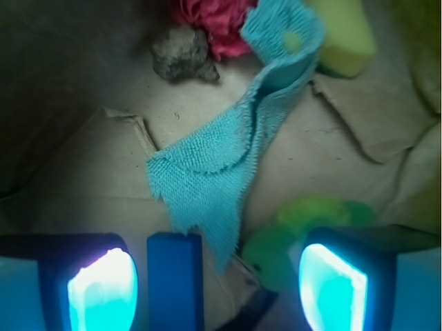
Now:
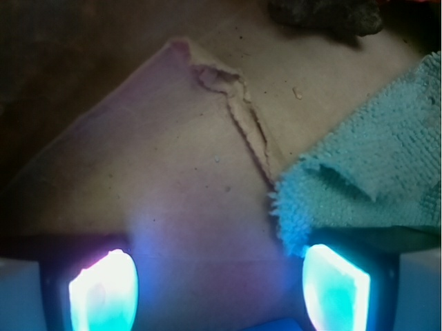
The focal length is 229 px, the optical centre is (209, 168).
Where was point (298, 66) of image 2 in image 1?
[178, 100]
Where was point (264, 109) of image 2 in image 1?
[158, 125]
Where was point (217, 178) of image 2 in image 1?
[133, 162]
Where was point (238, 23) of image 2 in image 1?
[148, 76]
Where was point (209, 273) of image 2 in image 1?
[128, 209]
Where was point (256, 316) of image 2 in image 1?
[150, 231]
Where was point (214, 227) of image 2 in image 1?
[131, 186]
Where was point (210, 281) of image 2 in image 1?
[129, 213]
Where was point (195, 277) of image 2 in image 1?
[122, 211]
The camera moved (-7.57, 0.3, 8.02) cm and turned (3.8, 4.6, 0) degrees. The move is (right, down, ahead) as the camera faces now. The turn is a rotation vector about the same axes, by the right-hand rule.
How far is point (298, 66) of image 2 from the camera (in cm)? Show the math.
Same point in image 1: (178, 100)
Lens distortion: small
Without the rotation = (178, 100) rotated by (-3.8, -4.6, 0) degrees = (160, 115)
Shift in x = 160 - 298 = -138 px
Pixels from centre = 160 - 209 = -49 px
Depth = (focal length * move right - pixels from centre * move ahead) / shift = (229 * (-7.57) - (-49) * 8.02) / (-138) = (-1733.53 - (-392.98)) / (-138) = -1340.55 / (-138) = 9.7 cm
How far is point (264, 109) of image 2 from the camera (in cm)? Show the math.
Same point in image 1: (158, 125)
Lens distortion: small
Without the rotation = (158, 125) rotated by (-3.8, -4.6, 0) degrees = (139, 140)
Shift in x = 139 - 264 = -125 px
Pixels from centre = 139 - 209 = -70 px
Depth = (focal length * move right - pixels from centre * move ahead) / shift = (229 * (-7.57) - (-70) * 8.02) / (-125) = (-1733.53 - (-561.4)) / (-125) = -1172.13 / (-125) = 9.4 cm
